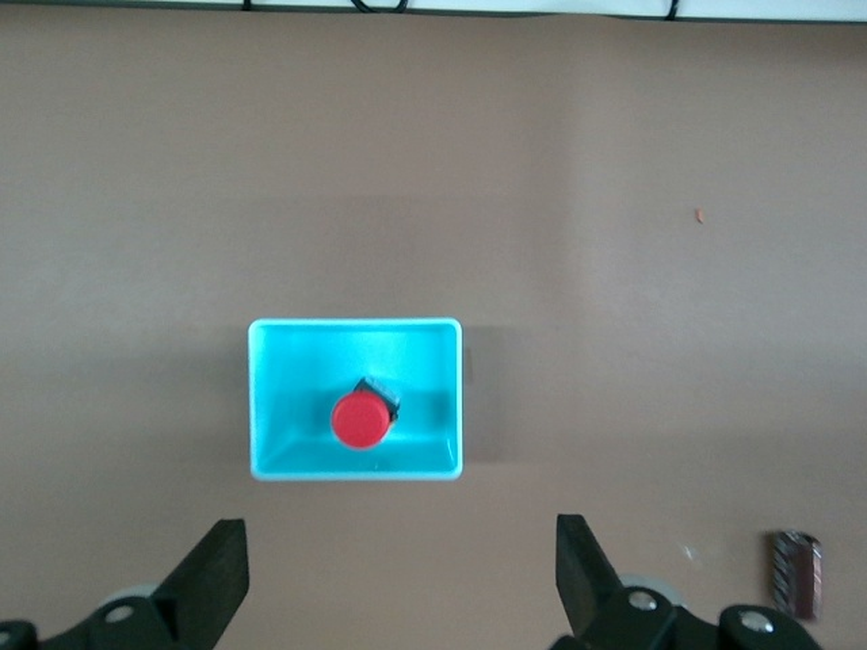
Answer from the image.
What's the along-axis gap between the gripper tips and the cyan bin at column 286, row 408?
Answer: Approx. 0.247 m
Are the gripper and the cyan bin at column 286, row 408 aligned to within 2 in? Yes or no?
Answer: No
